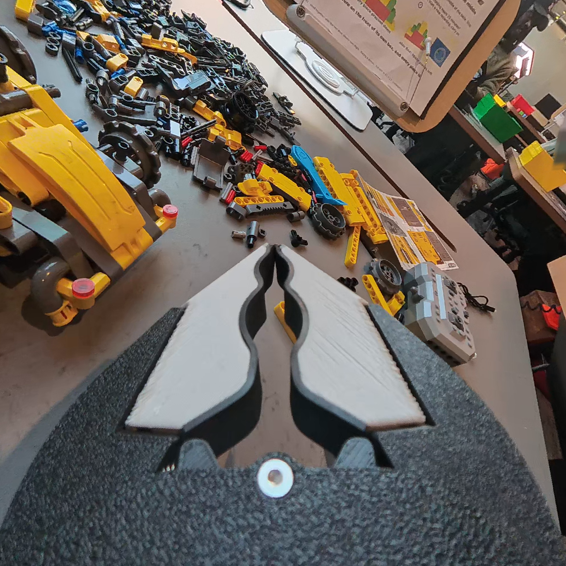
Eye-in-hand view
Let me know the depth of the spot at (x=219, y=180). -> 249 mm
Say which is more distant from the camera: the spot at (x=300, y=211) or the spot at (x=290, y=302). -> the spot at (x=300, y=211)
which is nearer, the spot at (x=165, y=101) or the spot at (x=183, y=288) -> the spot at (x=183, y=288)
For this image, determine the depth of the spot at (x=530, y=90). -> 4446 mm
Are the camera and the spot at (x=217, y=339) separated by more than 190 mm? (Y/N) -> N
